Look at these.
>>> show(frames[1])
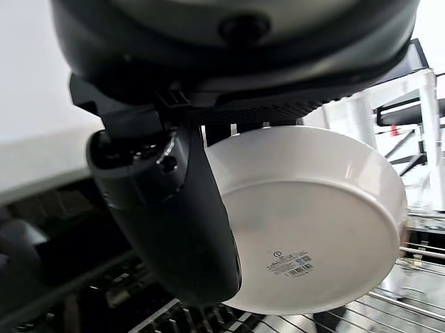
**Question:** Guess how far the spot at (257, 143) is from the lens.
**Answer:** Roughly 10.1 centimetres.

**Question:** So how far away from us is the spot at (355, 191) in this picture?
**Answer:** Roughly 9.7 centimetres.

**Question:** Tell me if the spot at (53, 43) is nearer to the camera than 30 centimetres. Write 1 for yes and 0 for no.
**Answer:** 1

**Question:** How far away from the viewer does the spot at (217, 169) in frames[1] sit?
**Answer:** Roughly 10.4 centimetres.

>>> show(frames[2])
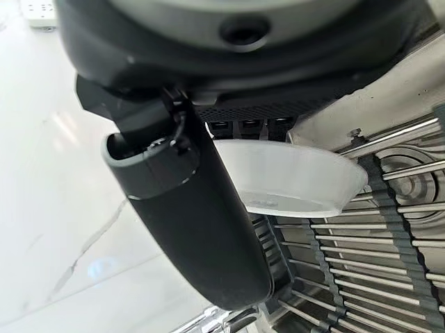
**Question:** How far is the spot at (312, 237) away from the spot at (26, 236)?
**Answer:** Roughly 46.6 centimetres.

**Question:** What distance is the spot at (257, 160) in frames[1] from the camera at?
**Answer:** Roughly 9.9 centimetres.

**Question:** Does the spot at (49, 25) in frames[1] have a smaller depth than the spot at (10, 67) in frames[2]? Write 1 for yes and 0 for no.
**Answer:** 1

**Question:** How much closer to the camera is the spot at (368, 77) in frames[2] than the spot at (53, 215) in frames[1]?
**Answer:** 14.3 centimetres.

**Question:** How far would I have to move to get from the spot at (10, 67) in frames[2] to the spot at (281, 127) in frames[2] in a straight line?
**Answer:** Roughly 56.2 centimetres.

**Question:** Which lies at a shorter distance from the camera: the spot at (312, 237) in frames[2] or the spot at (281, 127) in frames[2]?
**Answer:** The spot at (281, 127) in frames[2].

